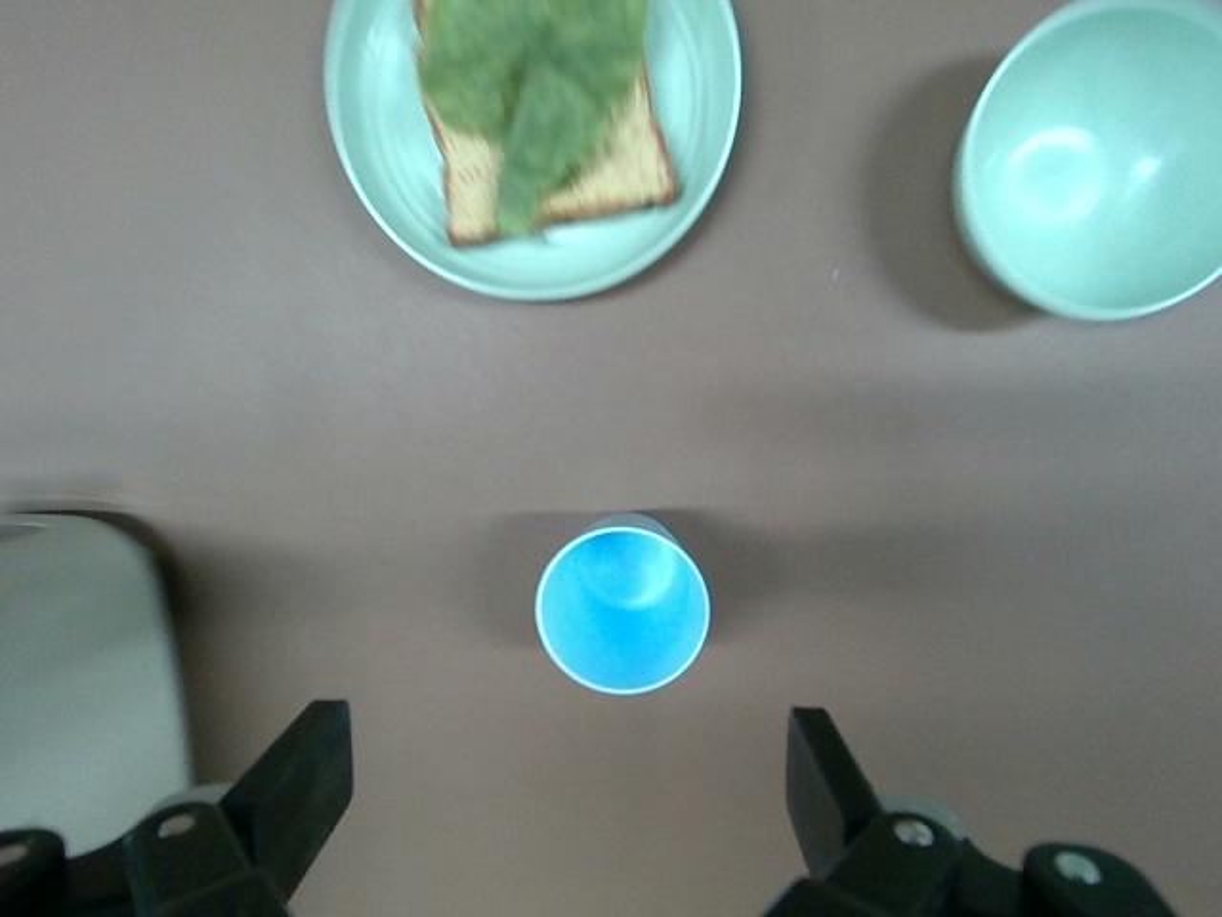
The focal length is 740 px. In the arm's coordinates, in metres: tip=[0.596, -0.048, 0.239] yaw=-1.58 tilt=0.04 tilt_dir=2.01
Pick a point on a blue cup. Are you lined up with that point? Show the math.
Blue cup: at (621, 600)
Spot straight below the gripper: (616, 532)
Offset right in the picture: about 0.002 m
Offset up in the picture: about -0.039 m
Picture right, in the arm's axes = (cos(yaw), sin(yaw)) = (cos(-1.58), sin(-1.58)) = (-0.009, -1.000)
Picture up, in the arm's axes = (-sin(yaw), cos(yaw)) = (1.000, -0.009)
Move = offset right * picture right + offset up * picture up = 0.002 * (-0.009, -1.000) + (-0.039) * (1.000, -0.009) = (-0.039, -0.002) m
Target = tip + move = (0.596, -0.048) + (-0.039, -0.002) = (0.557, -0.050) m
Distance to move = sqrt((-0.039)^2 + (-0.002)^2) = 0.039 m
Lined up (within 0.02 m)? 0.039 >= 0.02, so no
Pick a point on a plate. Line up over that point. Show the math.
Plate: at (375, 109)
Spot straight below the gripper: (616, 532)
Offset right in the picture: about -0.115 m
Offset up in the picture: about 0.220 m
Picture right, in the arm's axes = (cos(yaw), sin(yaw)) = (cos(-1.58), sin(-1.58)) = (-0.009, -1.000)
Picture up, in the arm's axes = (-sin(yaw), cos(yaw)) = (1.000, -0.009)
Move = offset right * picture right + offset up * picture up = -0.115 * (-0.009, -1.000) + 0.220 * (1.000, -0.009) = (0.221, 0.113) m
Target = tip + move = (0.596, -0.048) + (0.221, 0.113) = (0.817, 0.065) m
Distance to move = sqrt(0.221^2 + 0.113^2) = 0.248 m
Lined up already (within 0.02 m)? 0.248 >= 0.02, so no
